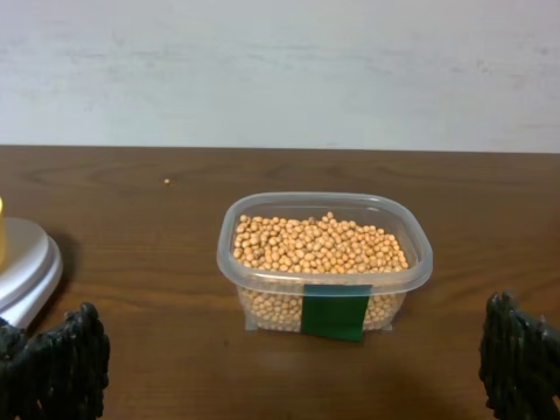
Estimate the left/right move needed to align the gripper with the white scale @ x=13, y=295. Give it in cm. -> 20.4 left
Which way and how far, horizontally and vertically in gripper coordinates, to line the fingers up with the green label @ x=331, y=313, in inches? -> 1.3 right; 4.3 down
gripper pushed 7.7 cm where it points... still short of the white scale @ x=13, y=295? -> Yes.
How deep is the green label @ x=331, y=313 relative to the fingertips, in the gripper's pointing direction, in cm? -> 14.4
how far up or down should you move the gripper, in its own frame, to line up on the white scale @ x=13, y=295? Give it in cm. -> 10.5 down
